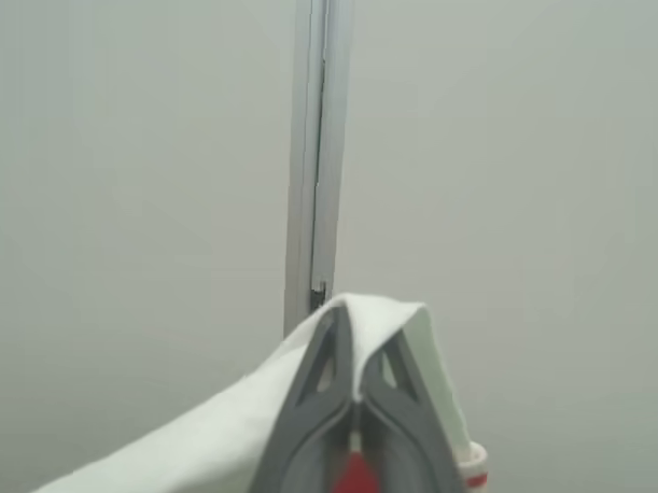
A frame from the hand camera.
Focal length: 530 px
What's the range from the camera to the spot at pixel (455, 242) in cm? 70.5
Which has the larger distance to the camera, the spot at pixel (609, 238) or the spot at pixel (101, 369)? spot at pixel (101, 369)
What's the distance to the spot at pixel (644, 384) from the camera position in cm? 67.7
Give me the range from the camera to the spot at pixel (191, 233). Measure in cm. 77.3
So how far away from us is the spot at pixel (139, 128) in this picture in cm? 76.8
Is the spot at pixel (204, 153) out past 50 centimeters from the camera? yes
